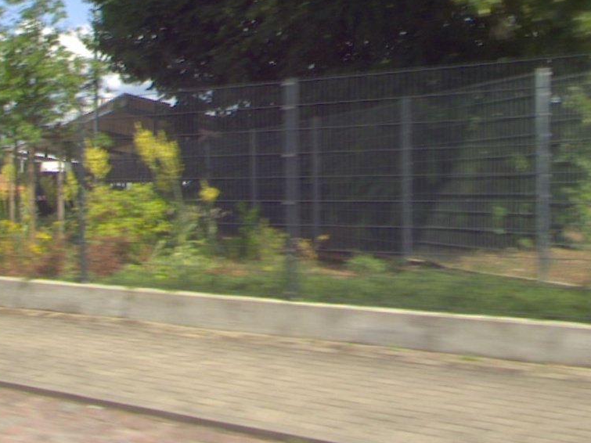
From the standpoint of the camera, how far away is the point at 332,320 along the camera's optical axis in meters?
6.47

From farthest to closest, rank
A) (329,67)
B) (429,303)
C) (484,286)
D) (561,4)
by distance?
1. (329,67)
2. (561,4)
3. (484,286)
4. (429,303)

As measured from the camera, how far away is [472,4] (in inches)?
342

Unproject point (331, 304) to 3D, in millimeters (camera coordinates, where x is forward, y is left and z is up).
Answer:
(6675, -300, -679)

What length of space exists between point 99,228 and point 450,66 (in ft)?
19.9

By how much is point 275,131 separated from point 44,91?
5925 mm

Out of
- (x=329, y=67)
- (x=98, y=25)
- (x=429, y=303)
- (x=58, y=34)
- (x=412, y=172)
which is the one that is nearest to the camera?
(x=429, y=303)

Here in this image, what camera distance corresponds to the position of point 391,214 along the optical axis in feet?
37.4

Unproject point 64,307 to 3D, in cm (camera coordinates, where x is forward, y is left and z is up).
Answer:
(797, 242, -87)

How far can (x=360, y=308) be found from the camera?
640 centimetres

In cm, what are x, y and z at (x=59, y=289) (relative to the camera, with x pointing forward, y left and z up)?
(802, 249, -70)

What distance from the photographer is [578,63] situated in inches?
396

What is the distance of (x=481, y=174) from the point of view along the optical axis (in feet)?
35.8

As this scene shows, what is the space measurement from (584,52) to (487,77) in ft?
7.46

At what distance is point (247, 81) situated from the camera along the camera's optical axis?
1690 centimetres

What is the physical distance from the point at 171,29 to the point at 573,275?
10916 millimetres

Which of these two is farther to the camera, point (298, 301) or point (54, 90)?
point (54, 90)

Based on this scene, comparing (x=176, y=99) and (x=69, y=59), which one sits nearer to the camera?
(x=69, y=59)

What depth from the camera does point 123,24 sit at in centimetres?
1622

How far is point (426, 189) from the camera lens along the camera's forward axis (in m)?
12.1

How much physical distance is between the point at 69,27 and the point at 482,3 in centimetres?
794

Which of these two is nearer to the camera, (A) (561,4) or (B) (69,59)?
(A) (561,4)

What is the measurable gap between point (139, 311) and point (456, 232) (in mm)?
5649
